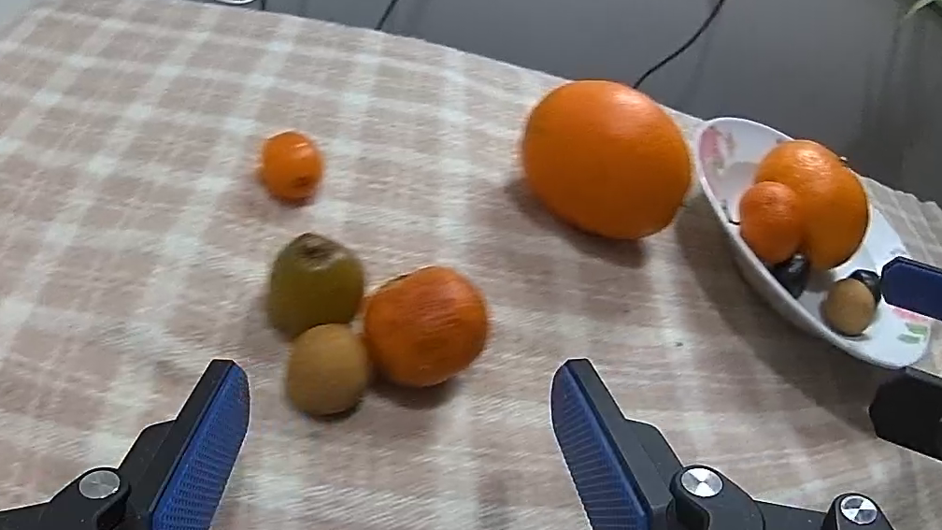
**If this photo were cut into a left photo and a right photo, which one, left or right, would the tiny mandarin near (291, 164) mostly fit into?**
Left.

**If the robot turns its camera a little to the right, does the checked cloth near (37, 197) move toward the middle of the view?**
No.

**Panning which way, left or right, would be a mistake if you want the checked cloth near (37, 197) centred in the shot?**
Right.

